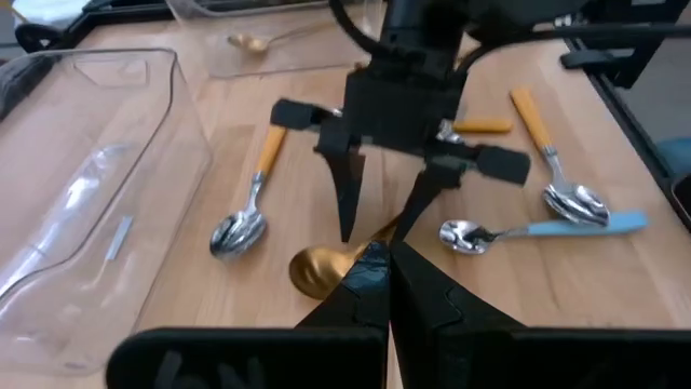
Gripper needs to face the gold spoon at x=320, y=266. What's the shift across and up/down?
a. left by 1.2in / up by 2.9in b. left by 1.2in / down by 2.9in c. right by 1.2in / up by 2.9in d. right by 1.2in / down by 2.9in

b.

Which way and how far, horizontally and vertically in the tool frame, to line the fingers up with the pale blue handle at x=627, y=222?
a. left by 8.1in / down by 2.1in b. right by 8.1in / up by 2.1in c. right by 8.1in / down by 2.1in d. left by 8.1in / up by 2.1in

c.

